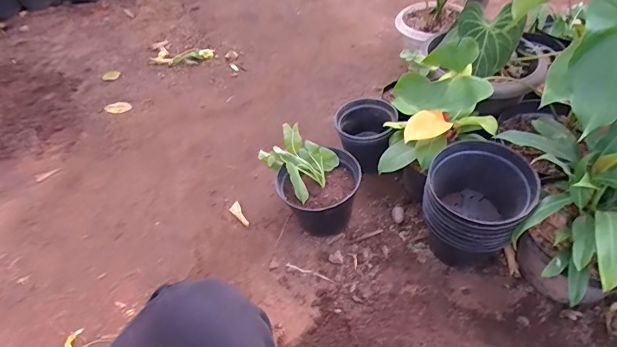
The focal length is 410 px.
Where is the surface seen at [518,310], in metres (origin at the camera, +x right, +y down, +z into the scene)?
(0.385, 0.251, 0.751)

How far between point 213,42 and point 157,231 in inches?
25.65

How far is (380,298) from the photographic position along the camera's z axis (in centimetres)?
76.8

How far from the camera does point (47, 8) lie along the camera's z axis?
1.345 meters

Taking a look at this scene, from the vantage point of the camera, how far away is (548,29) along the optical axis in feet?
3.766

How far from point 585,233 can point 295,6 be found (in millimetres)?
1133

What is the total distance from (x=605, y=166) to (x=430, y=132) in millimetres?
273

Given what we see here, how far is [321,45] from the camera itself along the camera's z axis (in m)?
1.290

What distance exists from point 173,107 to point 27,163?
0.405m

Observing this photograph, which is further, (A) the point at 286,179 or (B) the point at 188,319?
(A) the point at 286,179

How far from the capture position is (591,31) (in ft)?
1.928

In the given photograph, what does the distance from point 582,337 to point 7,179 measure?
1.313m

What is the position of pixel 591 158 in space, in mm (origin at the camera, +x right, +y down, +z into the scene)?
(438, -24, 635)

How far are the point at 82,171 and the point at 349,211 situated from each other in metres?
0.671

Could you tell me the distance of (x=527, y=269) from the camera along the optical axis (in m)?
0.769

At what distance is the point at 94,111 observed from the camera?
45.26 inches

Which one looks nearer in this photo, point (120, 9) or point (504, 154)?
point (504, 154)

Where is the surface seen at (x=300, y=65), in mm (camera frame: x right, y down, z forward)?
(-25, -327, 1241)

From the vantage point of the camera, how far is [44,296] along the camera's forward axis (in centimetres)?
84.7

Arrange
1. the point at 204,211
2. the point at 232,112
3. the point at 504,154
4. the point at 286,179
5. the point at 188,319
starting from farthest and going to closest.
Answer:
the point at 232,112 > the point at 204,211 > the point at 286,179 > the point at 504,154 > the point at 188,319

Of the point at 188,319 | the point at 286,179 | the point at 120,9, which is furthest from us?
the point at 120,9

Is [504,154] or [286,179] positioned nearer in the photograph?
[504,154]

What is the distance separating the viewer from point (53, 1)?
1.281 metres
